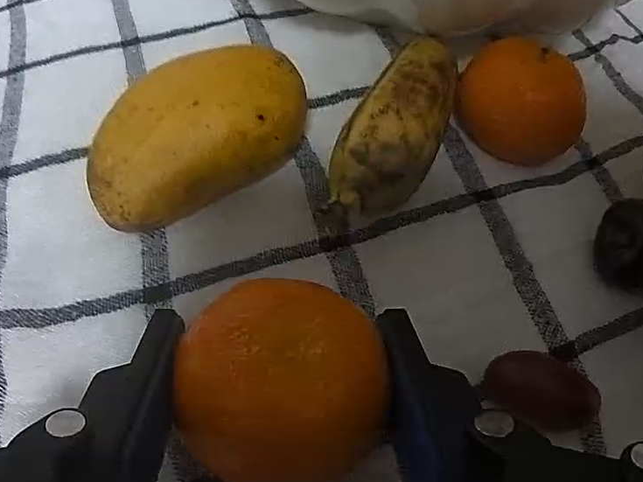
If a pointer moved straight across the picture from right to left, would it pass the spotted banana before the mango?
yes
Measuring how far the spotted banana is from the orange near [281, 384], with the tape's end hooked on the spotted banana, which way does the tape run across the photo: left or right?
left
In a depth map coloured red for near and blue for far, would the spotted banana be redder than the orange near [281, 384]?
no
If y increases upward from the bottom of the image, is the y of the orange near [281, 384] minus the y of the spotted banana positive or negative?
negative
